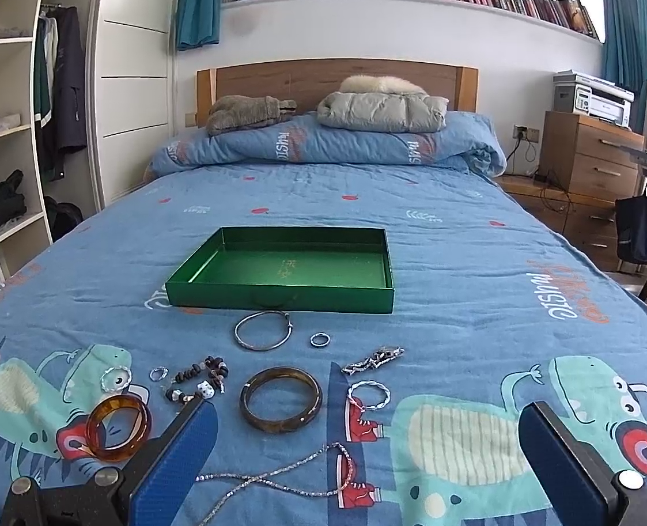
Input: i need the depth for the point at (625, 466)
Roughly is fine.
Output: About 7 in.
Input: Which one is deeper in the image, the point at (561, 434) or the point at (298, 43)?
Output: The point at (298, 43).
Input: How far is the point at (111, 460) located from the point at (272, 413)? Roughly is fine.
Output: About 6 in.
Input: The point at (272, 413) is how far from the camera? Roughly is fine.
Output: About 12 in.
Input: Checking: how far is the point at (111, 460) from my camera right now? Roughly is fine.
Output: About 10 in.
